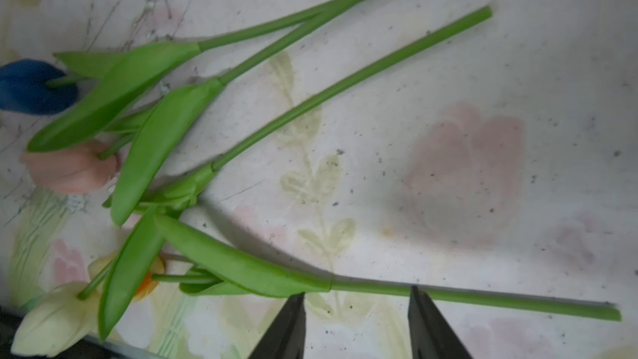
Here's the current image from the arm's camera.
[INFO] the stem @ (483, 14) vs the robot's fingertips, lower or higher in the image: higher
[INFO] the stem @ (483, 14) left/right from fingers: 55mm to the right
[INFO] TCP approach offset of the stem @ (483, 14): 64mm
